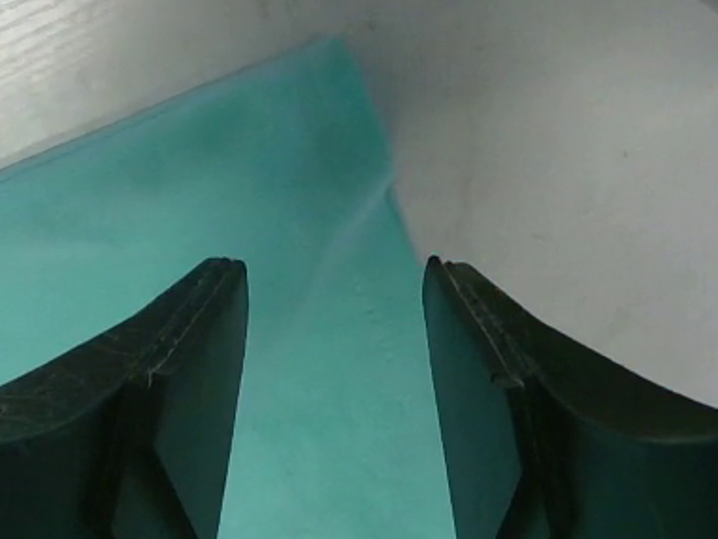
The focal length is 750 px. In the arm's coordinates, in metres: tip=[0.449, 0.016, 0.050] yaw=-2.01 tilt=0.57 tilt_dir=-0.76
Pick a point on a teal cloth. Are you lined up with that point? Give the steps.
Teal cloth: at (262, 166)
Going straight down, the gripper lands at: (292, 192)
Error right in the image ≈ -0.007 m
Error up in the image ≈ 0.007 m
Image right, in the arm's axes = (cos(yaw), sin(yaw)) = (cos(-2.01), sin(-2.01)) = (-0.425, -0.905)
Image up, in the arm's axes = (-sin(yaw), cos(yaw)) = (0.905, -0.425)
Move = error right · image right + error up · image up = -0.007 · (-0.425, -0.905) + 0.007 · (0.905, -0.425) = (0.009, 0.003) m
New position = tip + move = (0.449, 0.016) + (0.009, 0.003) = (0.458, 0.019) m
Length of the move = √(0.009² + 0.003²) = 0.009 m
Lined up (within 0.02 m)? 0.009 < 0.02, so yes
